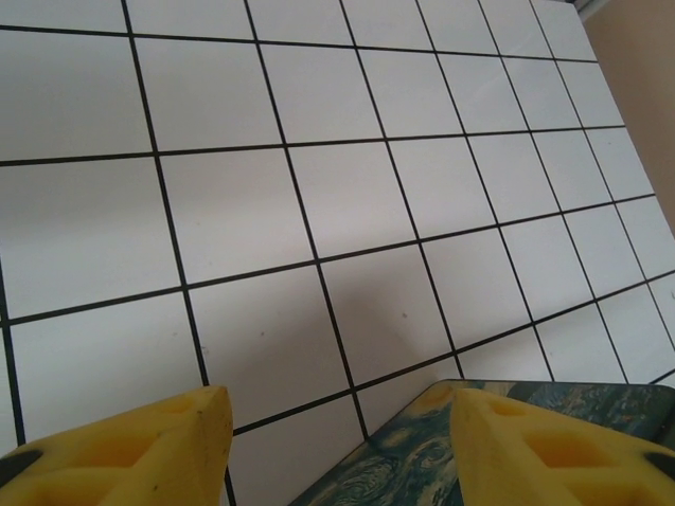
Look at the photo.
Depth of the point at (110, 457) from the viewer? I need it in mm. 70 millimeters
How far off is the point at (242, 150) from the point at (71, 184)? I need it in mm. 120 millimeters
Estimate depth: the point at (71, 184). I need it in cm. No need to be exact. 27 centimeters
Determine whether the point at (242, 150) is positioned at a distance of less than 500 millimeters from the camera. Yes
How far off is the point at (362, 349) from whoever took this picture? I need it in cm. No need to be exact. 32 centimeters
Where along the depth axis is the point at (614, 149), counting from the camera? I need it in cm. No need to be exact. 54 centimeters
